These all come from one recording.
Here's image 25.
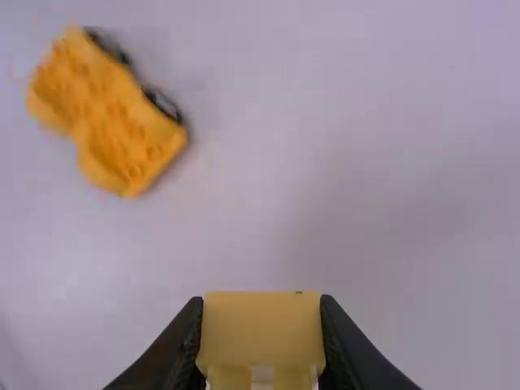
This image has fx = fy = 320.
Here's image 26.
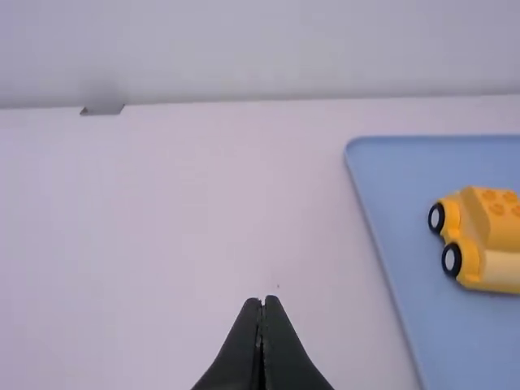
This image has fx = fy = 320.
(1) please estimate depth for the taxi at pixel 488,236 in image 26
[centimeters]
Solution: I'd say 24.2 centimetres.
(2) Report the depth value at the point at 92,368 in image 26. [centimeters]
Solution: 22.2 centimetres from the camera.
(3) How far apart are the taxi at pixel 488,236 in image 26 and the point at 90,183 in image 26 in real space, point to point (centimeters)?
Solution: Approximately 39.7 centimetres.
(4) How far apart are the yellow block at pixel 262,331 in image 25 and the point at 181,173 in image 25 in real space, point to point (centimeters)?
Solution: Approximately 13.3 centimetres.
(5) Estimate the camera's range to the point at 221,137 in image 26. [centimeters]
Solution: About 44.1 centimetres from the camera.
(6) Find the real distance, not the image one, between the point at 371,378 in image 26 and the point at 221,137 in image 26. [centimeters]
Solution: Just about 33.3 centimetres.
